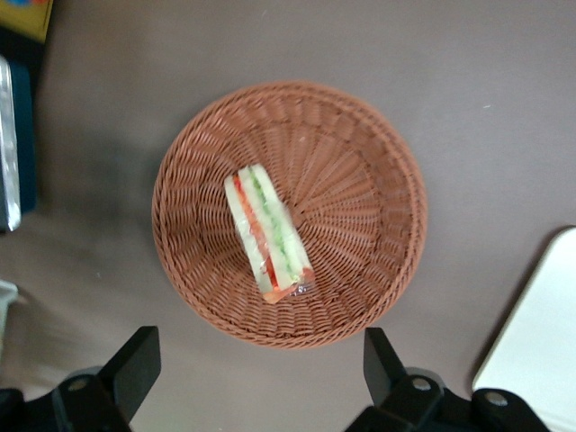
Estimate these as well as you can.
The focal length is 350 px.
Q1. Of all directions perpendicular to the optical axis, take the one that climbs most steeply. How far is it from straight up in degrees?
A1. 78°.

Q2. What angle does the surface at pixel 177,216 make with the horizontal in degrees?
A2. 62°.

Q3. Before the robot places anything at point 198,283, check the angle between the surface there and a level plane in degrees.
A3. 56°.

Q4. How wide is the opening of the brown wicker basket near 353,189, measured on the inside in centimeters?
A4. 27.4 centimeters.

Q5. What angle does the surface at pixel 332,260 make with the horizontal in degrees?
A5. 4°.

